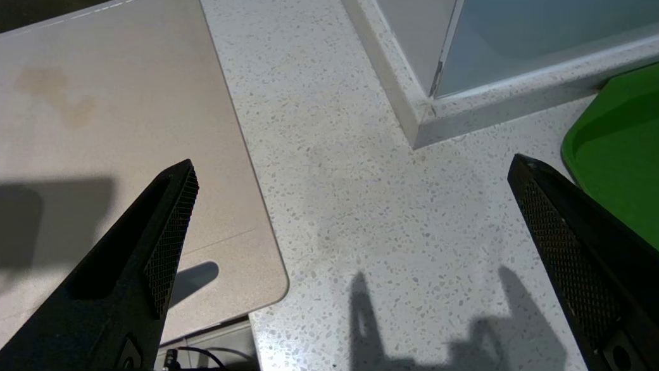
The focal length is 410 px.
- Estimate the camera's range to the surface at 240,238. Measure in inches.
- 13 inches
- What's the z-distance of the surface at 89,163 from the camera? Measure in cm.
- 36 centimeters
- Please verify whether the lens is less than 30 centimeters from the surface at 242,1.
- no
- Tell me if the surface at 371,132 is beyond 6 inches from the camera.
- yes
